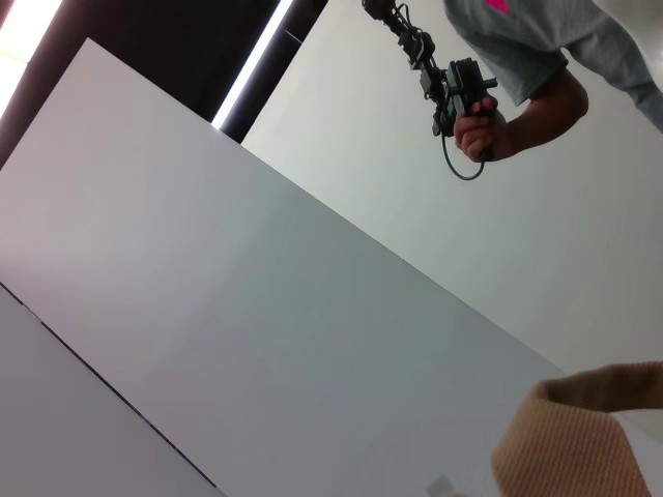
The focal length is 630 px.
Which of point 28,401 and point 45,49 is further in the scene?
point 45,49

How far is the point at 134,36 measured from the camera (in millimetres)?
3250

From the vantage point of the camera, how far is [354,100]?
241.5 cm

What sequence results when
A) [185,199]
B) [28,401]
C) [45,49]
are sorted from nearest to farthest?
[28,401] < [185,199] < [45,49]

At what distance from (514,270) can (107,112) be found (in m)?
1.444

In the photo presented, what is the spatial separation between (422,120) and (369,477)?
65.59 inches

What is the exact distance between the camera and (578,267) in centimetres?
198.1

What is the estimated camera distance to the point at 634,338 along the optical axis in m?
1.881

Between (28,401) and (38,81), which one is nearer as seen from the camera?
(28,401)

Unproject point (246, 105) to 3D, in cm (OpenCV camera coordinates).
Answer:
(-50.1, -94.1, 405.2)

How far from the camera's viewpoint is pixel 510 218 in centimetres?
209.2

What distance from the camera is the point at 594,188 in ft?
6.584

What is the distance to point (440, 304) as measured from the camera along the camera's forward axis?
834 millimetres

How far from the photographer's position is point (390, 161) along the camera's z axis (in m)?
2.299

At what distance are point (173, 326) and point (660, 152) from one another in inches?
65.31

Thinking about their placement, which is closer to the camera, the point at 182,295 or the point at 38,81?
the point at 182,295

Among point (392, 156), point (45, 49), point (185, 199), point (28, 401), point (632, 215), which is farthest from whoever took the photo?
point (45, 49)

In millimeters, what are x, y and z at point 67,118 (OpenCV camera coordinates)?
(-418, -217, 1038)

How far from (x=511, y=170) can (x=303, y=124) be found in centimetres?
83.9

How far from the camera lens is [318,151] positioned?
96.02 inches

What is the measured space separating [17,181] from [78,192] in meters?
0.119

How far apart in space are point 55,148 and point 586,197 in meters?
1.598

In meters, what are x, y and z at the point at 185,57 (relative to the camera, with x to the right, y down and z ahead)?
(-0.775, -1.091, 3.563)
